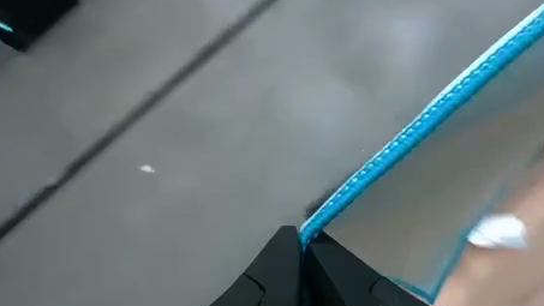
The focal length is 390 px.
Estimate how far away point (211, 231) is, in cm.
51.1
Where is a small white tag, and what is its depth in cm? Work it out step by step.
Pixel: (498, 234)
Opposite edges: (496, 214), (496, 247)
Size in the image = 247 - 214 = 33 px
Physical size: about 3.5 cm
Depth = focal length * physical size / size in the image = 390 * 3.5 / 33 = 41.4 cm
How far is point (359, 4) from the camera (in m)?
0.560
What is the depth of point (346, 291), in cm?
6.9
